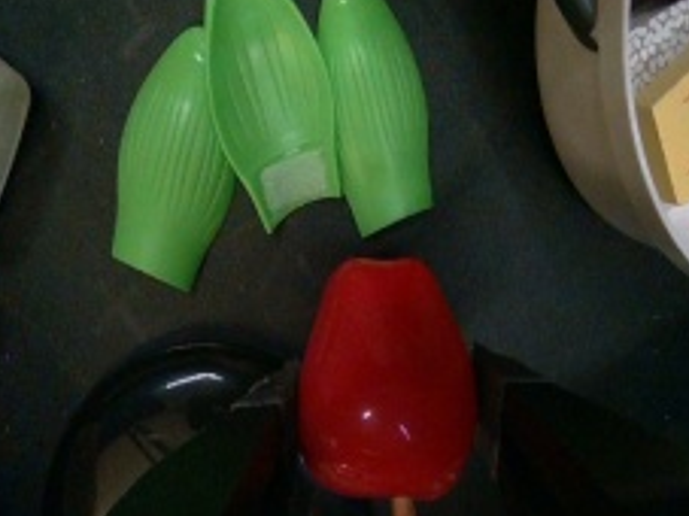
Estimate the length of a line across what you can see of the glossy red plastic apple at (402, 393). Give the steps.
Real size ≈ 4.5 cm
Endpoints: (298, 393), (475, 393)
Apparent size = 475 − 298 = 177 px
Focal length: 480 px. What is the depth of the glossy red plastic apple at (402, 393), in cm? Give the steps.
Distance = focal length × real size / apparent size = 480 × 4.5 / 177 = 12.2 cm
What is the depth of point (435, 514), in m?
0.18
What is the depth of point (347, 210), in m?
0.15
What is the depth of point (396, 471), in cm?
11.2
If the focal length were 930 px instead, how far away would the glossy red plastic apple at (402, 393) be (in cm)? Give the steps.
Distance = focal length × real size / apparent size = 930 × 4.5 / 177 = 23.6 cm
